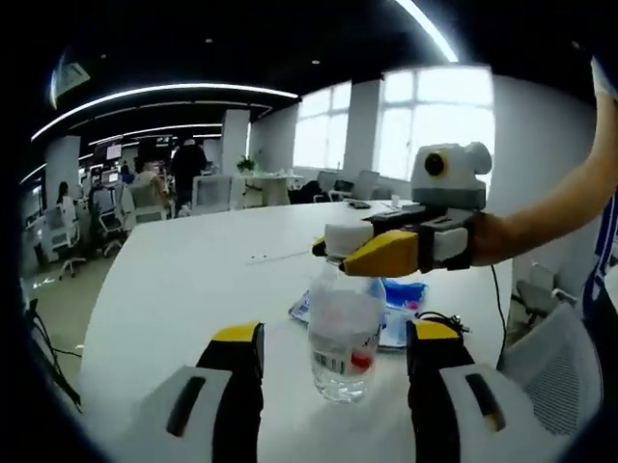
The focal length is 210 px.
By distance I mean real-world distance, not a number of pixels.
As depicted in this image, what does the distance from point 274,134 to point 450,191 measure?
5.825 m

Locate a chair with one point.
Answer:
(541,362)

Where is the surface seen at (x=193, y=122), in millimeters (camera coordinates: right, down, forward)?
(-3801, -3216, 4108)

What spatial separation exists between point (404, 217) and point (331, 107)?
13.329 ft

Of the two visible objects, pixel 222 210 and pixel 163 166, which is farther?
pixel 163 166

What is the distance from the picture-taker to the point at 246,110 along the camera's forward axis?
15.068 ft

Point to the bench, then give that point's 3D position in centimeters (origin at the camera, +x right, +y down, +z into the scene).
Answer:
(183, 289), at (-32.2, 11.5, 35.8)

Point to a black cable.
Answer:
[457, 320]

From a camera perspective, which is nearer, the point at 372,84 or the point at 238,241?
the point at 238,241

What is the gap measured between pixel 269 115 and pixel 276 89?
186.0cm

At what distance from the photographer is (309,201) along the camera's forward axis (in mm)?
2826

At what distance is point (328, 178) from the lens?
3.059m

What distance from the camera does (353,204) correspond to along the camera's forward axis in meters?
1.347

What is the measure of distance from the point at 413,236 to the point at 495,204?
238.4 centimetres

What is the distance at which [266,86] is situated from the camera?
338.6 cm

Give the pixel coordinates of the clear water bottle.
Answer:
(343, 333)

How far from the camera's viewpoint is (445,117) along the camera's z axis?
1.919m

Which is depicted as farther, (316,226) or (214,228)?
(316,226)

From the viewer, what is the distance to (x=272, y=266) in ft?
1.678

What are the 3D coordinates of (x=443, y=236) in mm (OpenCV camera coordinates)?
(78, -1, 124)

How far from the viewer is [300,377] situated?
230mm
